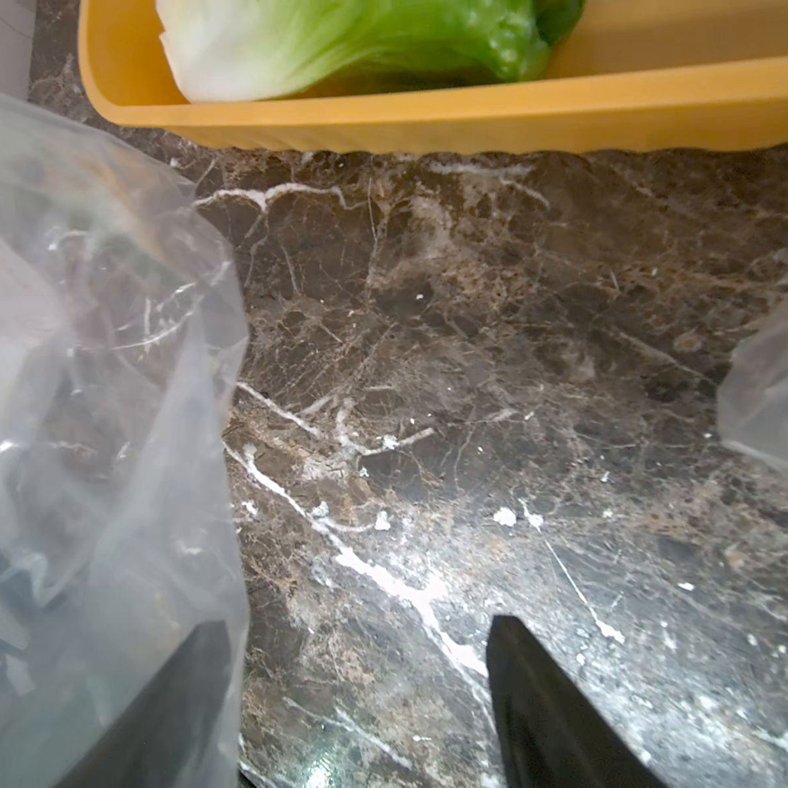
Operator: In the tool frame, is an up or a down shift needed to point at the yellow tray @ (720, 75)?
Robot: up
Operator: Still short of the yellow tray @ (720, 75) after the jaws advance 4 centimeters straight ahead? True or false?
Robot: True.
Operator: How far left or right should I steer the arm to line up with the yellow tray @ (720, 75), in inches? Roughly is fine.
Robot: right: 3
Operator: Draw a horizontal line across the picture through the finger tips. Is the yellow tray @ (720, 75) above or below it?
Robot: Above.
